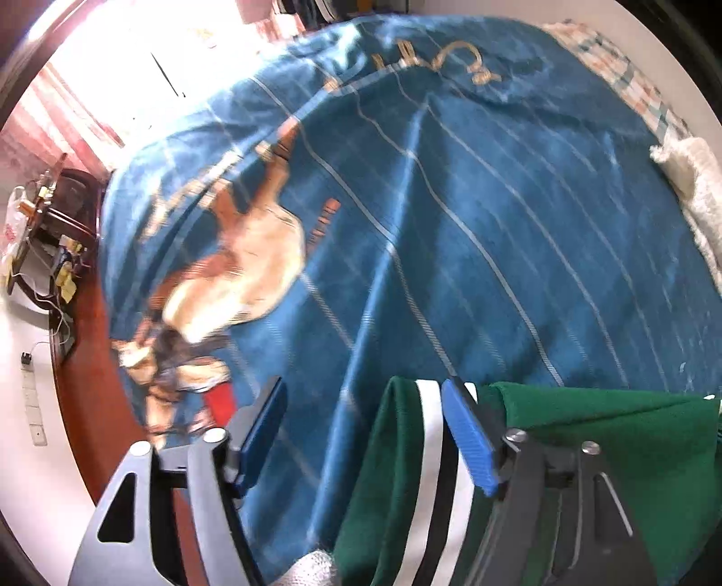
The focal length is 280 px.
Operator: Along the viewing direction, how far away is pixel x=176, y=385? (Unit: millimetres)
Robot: I'd say 169 millimetres.
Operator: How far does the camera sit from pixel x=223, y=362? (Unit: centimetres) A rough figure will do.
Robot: Around 17 centimetres.
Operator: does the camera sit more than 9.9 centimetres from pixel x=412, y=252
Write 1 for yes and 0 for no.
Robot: 1
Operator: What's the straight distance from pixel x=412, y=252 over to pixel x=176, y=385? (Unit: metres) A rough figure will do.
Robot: Best guess: 0.20 metres.
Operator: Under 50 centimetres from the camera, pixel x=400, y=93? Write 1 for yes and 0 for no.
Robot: 1
